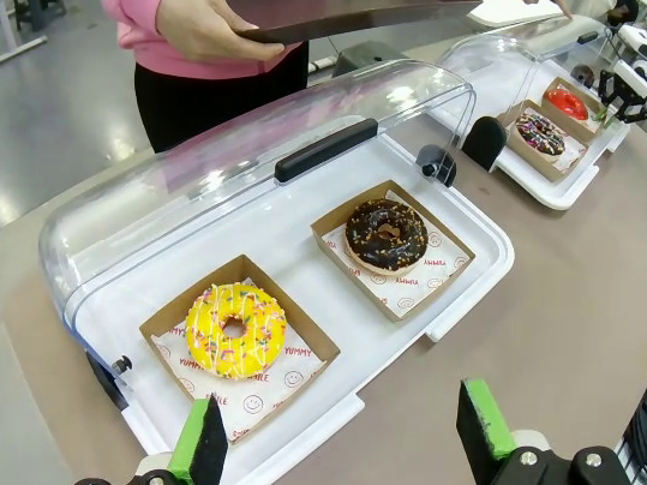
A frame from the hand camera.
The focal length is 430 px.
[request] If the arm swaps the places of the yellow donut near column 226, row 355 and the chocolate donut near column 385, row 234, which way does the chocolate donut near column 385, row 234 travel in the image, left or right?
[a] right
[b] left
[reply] b
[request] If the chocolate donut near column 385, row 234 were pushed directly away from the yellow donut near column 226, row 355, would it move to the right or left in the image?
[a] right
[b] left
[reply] a
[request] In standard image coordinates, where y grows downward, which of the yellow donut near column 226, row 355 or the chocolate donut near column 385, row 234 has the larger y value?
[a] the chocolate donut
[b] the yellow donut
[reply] b
